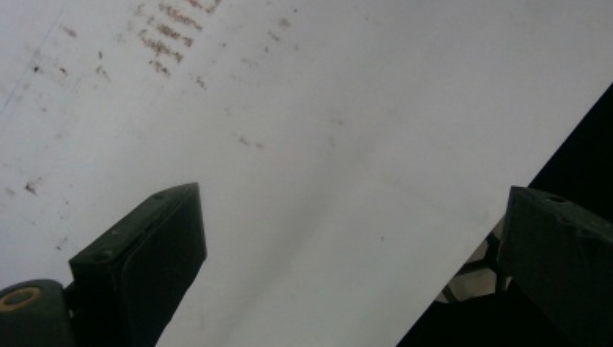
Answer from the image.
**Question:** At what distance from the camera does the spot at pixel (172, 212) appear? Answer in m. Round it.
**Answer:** 0.08

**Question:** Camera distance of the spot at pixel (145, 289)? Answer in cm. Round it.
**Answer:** 7

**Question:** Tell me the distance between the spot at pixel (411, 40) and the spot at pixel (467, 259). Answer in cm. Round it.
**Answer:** 15

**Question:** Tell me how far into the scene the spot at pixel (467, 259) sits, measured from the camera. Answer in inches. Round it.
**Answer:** 9

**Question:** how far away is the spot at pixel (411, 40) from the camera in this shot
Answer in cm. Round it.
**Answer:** 21

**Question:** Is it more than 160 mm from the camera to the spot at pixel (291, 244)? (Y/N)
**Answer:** Y.

